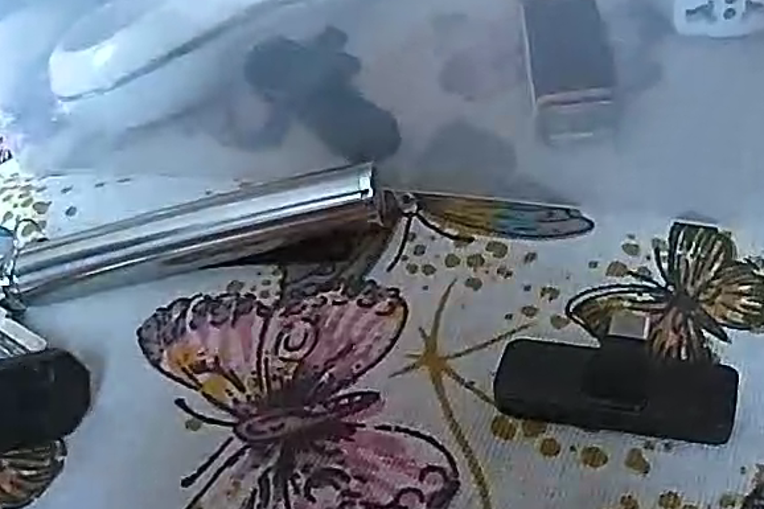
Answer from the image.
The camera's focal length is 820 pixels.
To push the small black adapter at (615, 388) off the nearer of the photo's left and right edges, which side of it do I poke, right or left?

Left

Suppose the silver metal tube at (205, 232) and the small black adapter at (615, 388) swapped positions. From the camera's view, which side of the small black adapter at (615, 388) would the silver metal tube at (205, 232) sit on, left or right?

Right

